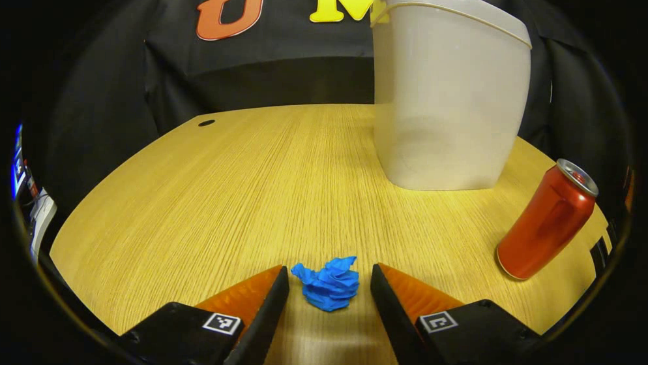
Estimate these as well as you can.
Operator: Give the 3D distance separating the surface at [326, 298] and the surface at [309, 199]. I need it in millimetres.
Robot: Looks like 123 mm.
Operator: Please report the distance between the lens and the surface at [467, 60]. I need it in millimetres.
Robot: Somewhere near 126 mm.
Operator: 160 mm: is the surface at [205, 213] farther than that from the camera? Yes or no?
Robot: Yes
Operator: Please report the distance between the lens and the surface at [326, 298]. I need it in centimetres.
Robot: It's about 12.0 cm away.
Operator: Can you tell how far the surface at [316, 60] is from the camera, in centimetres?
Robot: It's 55.8 cm away.
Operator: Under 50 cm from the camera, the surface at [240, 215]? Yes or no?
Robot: Yes
